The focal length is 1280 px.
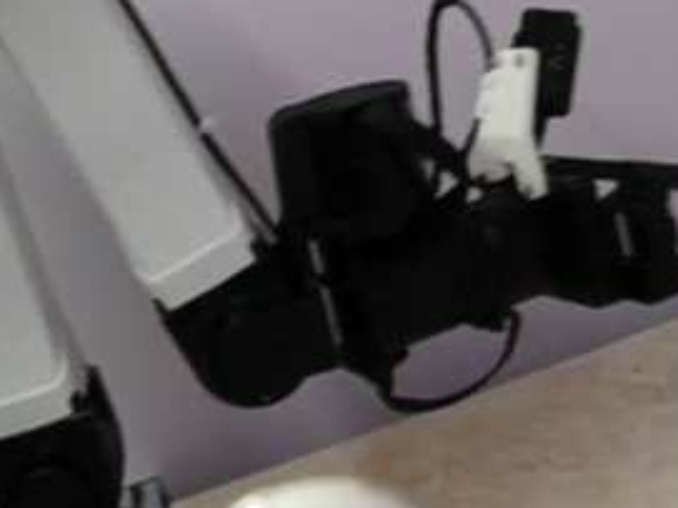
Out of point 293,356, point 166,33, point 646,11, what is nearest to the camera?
point 293,356

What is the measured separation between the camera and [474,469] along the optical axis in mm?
749

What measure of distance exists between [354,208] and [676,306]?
0.40 m

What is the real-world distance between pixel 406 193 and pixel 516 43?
0.382ft

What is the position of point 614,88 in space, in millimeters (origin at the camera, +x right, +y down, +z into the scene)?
(190, -113, 863)

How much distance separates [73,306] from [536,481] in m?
0.32

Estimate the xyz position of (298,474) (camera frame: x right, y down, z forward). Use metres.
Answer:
(-0.025, 0.140, 0.811)

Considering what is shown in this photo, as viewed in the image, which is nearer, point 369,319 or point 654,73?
point 369,319

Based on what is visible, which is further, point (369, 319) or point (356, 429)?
point (356, 429)

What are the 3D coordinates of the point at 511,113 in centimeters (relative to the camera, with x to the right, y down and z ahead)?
(8.4, -6.8, 61.6)

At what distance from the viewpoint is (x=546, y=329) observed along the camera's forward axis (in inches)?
34.77

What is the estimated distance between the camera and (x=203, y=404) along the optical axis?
0.86m

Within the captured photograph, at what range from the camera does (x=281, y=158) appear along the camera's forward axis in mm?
581

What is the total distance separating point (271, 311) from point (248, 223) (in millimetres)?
41

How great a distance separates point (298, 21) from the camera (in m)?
0.81

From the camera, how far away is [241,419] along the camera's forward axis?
2.838ft

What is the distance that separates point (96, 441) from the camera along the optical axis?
59.2cm

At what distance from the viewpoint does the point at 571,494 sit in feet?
2.25

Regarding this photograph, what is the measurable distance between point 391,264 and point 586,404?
0.25 metres

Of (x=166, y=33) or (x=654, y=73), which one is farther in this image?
(x=654, y=73)

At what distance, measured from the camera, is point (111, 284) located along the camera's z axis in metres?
0.83

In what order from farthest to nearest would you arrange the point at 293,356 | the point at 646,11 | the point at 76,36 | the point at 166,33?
the point at 646,11 > the point at 166,33 > the point at 293,356 > the point at 76,36

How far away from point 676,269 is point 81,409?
11.40 inches
